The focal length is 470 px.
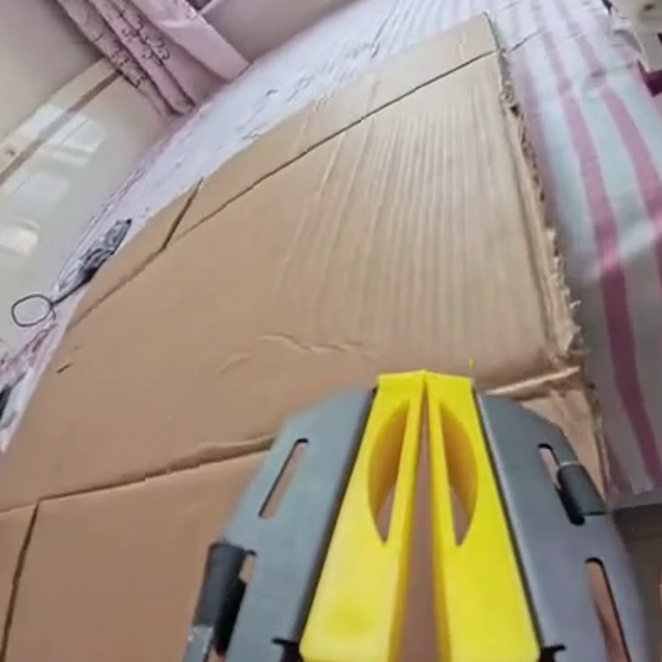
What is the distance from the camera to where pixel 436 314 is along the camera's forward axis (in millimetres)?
285

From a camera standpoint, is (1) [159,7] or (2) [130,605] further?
(1) [159,7]

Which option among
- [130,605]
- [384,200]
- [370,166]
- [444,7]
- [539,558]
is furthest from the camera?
[444,7]

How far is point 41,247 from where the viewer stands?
6.747 ft

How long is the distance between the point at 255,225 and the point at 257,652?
0.596 metres

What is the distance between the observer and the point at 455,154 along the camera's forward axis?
40.5 centimetres

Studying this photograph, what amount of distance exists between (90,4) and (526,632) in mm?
3486

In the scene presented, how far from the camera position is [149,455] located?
16.83 inches

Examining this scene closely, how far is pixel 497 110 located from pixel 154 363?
46.7 centimetres

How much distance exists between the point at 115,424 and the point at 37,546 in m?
0.184

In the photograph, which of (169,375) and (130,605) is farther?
(169,375)

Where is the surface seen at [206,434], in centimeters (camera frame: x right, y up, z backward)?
(-10.2, -8.2, -37.6)

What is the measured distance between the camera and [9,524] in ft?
1.910

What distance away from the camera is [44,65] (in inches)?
92.28

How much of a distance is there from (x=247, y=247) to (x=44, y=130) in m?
2.435

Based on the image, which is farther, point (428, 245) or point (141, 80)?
point (141, 80)

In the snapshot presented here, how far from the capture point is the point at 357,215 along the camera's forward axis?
0.444m

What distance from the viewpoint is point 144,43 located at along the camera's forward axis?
2.550 meters

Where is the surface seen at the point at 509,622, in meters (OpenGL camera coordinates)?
(0.025, -0.042, -0.057)

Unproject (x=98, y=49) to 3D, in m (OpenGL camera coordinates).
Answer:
(-1.562, 1.819, -2.660)

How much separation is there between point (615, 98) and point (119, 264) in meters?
1.143

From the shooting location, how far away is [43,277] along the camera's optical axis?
6.617 ft

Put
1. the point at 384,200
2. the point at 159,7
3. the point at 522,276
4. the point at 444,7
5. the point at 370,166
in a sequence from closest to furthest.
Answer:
the point at 522,276
the point at 384,200
the point at 370,166
the point at 444,7
the point at 159,7
